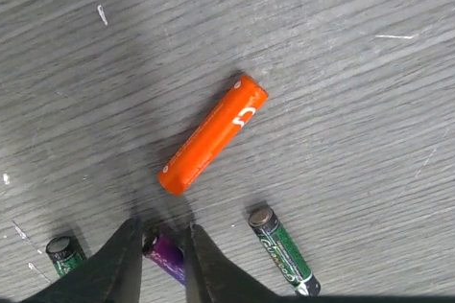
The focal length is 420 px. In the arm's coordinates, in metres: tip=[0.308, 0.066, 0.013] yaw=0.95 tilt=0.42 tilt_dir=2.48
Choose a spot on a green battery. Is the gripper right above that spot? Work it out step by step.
Green battery: at (64, 250)
Going straight down, the gripper lands at: (161, 230)
Offset right in the picture ≈ -0.034 m
Offset up in the picture ≈ -0.004 m
Picture right, in the arm's axes = (cos(yaw), sin(yaw)) = (cos(0.95), sin(0.95)) = (0.582, 0.813)
Picture up, in the arm's axes = (-sin(yaw), cos(yaw)) = (-0.813, 0.582)
Move = offset right × picture right + offset up × picture up = -0.034 × (0.582, 0.813) + (-0.004) × (-0.813, 0.582) = (-0.017, -0.030) m
New position = tip + move = (0.308, 0.066) + (-0.017, -0.030) = (0.291, 0.036) m
Length of the move = √((-0.017)² + (-0.030)²) = 0.034 m
Lined up (within 0.02 m)? 0.034 ≥ 0.02, so no
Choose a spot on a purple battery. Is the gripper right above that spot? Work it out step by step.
Purple battery: at (160, 249)
Going straight down, the gripper lands at: (161, 230)
Offset right in the picture ≈ 0.000 m
Offset up in the picture ≈ -0.006 m
Picture right, in the arm's axes = (cos(yaw), sin(yaw)) = (cos(0.95), sin(0.95)) = (0.582, 0.813)
Picture up, in the arm's axes = (-sin(yaw), cos(yaw)) = (-0.813, 0.582)
Move = offset right × picture right + offset up × picture up = 0.000 × (0.582, 0.813) + (-0.006) × (-0.813, 0.582) = (0.005, -0.003) m
New position = tip + move = (0.308, 0.066) + (0.005, -0.003) = (0.313, 0.063) m
Length of the move = √(0.005² + (-0.003)²) = 0.006 m
Lined up (within 0.02 m)? 0.006 < 0.02, so yes
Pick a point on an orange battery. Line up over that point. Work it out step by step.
Orange battery: at (243, 101)
Going straight down, the gripper lands at: (161, 230)
Offset right in the picture ≈ 0.025 m
Offset up in the picture ≈ 0.050 m
Picture right, in the arm's axes = (cos(yaw), sin(yaw)) = (cos(0.95), sin(0.95)) = (0.582, 0.813)
Picture up, in the arm's axes = (-sin(yaw), cos(yaw)) = (-0.813, 0.582)
Move = offset right × picture right + offset up × picture up = 0.025 × (0.582, 0.813) + 0.050 × (-0.813, 0.582) = (-0.026, 0.049) m
New position = tip + move = (0.308, 0.066) + (-0.026, 0.049) = (0.282, 0.115) m
Length of the move = √((-0.026)² + 0.049²) = 0.055 m
Lined up before moving (within 0.02 m)? 0.055 ≥ 0.02, so no
